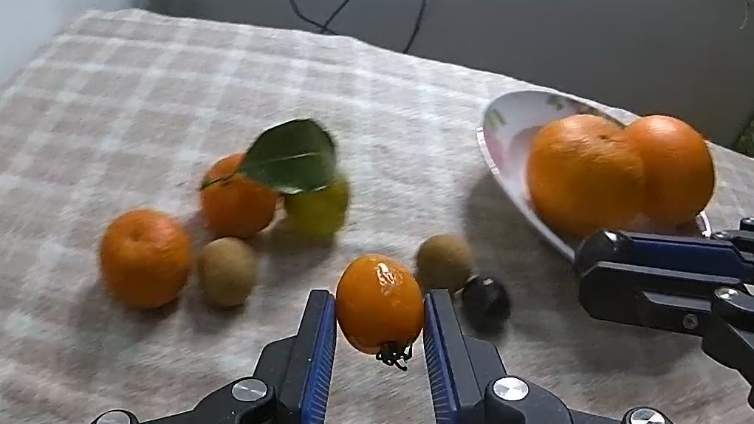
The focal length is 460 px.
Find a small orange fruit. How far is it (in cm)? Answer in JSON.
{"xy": [379, 303], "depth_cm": 11.4}
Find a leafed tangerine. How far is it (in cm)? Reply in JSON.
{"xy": [239, 195], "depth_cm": 18.8}
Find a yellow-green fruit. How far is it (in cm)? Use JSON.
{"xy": [319, 207], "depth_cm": 20.4}
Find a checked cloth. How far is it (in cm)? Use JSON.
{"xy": [20, 361], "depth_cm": 12.6}
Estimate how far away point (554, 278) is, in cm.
23.0
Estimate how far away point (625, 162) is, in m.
0.21
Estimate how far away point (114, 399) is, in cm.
13.1
